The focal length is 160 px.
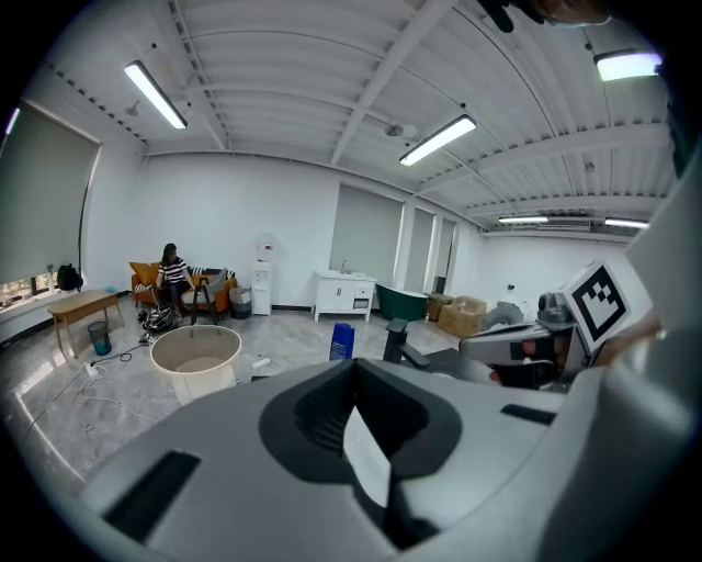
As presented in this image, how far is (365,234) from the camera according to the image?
121.90 inches

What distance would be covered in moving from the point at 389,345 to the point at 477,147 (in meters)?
2.69

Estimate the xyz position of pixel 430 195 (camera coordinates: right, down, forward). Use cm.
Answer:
(168.8, -181.8, 312.4)

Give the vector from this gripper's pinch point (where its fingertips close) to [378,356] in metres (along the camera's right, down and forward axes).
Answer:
(0.305, 0.818, 1.681)

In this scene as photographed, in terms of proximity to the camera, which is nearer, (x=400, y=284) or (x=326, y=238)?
(x=326, y=238)

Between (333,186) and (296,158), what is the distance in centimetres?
78.3

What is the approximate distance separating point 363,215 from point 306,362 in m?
2.63

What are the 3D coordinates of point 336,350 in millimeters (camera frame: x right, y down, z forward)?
(-35, 160, 359)

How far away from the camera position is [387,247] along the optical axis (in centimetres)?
332.3

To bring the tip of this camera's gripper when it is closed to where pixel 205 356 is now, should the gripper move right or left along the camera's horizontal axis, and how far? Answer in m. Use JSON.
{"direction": "left", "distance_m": 1.150}

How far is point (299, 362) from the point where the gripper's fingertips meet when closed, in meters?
1.64

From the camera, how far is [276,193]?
7.823 feet

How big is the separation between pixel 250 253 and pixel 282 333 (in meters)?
1.41

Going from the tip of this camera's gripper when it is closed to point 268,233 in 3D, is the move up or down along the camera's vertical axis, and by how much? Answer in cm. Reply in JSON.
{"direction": "up", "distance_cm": 81.8}

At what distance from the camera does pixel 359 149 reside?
7.143 feet

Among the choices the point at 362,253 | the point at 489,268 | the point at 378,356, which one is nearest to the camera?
the point at 378,356

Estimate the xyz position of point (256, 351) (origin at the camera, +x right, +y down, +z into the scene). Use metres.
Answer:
(-0.976, 0.729, 1.476)

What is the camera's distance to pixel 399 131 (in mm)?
1288

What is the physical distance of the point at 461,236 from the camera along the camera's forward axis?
3.91 metres

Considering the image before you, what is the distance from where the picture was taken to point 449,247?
3.98 metres

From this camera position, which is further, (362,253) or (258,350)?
(362,253)

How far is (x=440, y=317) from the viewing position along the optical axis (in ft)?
9.32

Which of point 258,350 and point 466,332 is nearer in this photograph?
point 258,350

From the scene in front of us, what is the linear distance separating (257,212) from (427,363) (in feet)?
9.55

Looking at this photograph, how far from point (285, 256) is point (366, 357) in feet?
6.49

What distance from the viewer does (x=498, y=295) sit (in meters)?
3.83

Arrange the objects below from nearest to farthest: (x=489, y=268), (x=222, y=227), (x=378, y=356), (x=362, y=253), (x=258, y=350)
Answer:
1. (x=258, y=350)
2. (x=378, y=356)
3. (x=222, y=227)
4. (x=362, y=253)
5. (x=489, y=268)
